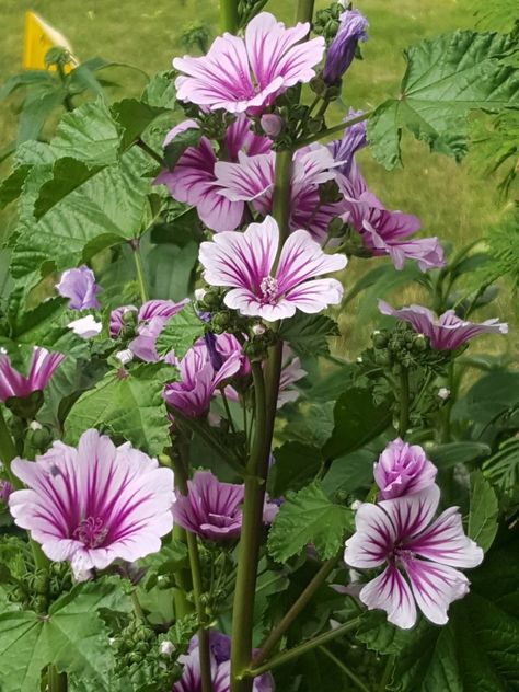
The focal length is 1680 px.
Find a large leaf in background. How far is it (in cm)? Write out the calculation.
Location: (83, 220)
Opposite edges: (12, 275), (145, 154)
Apparent size = √((145 - 12)² + (275 - 154)²) = 180 px
True size ≈ 6.9 cm
Distance from the camera = focal length × true size / apparent size = 1680 × 6.9 / 180 = 64.4 cm
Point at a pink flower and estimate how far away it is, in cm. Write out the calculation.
Location: (94, 503)
Opposite edges: (11, 494), (171, 507)
Apparent size = √((171 - 11)² + (507 - 494)²) = 161 px
True size ≈ 5.8 cm
Distance from the camera = focal length × true size / apparent size = 1680 × 5.8 / 161 = 60.5 cm
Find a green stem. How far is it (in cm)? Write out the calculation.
Location: (251, 540)
Opposite edges: (238, 691), (261, 366)
Apparent size = √((261 - 238)² + (691 - 366)²) = 326 px
True size ≈ 13.1 cm
Distance from the camera = focal length × true size / apparent size = 1680 × 13.1 / 326 = 67.5 cm
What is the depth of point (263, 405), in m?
0.652
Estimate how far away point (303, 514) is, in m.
0.666
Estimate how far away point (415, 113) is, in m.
0.617
